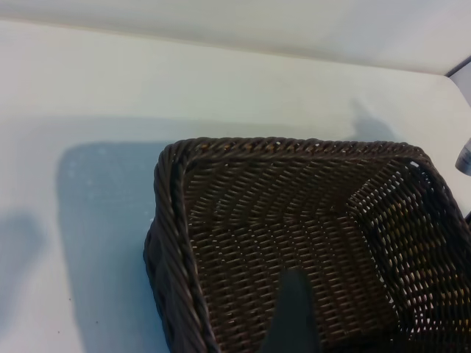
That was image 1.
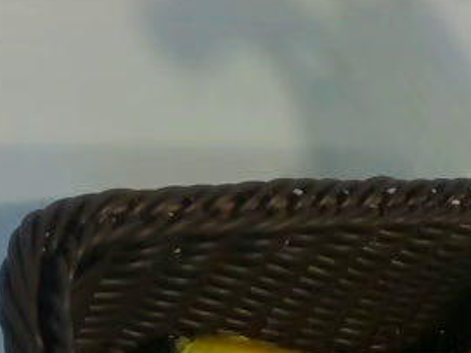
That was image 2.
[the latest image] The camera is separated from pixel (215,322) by 28cm.
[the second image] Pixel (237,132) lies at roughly 39cm from the camera.
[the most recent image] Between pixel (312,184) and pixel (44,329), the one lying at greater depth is pixel (312,184).
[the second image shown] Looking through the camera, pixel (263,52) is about 42cm away.
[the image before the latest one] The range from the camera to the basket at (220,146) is 23cm.
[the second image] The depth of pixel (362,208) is 27cm.
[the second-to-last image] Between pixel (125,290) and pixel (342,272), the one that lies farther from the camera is pixel (342,272).
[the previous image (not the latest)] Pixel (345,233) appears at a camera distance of 35cm.
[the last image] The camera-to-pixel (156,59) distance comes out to 39cm.
